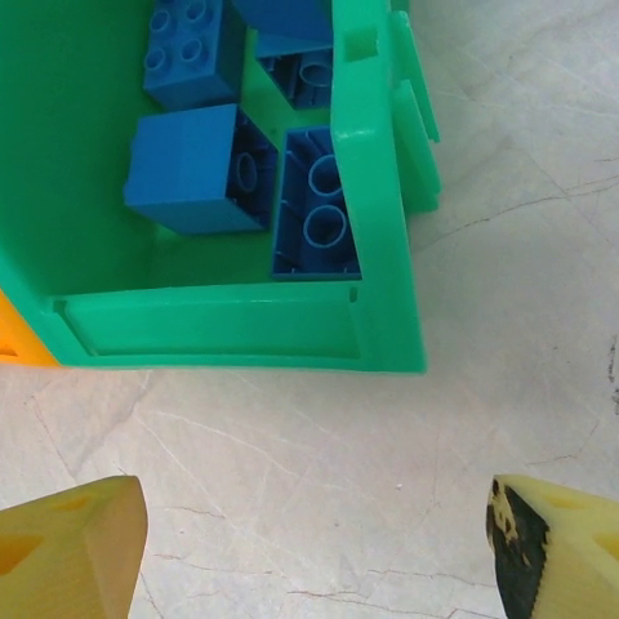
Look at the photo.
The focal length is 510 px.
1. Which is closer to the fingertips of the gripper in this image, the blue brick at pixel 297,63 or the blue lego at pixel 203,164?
blue lego
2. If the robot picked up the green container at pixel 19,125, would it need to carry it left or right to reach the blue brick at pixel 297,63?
right
